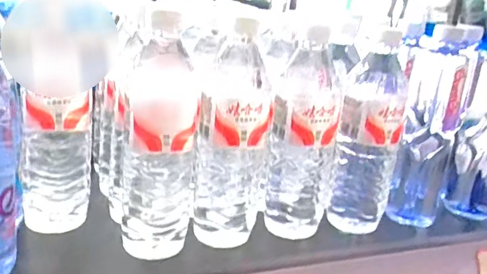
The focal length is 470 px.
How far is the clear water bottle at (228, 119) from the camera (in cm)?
45.9
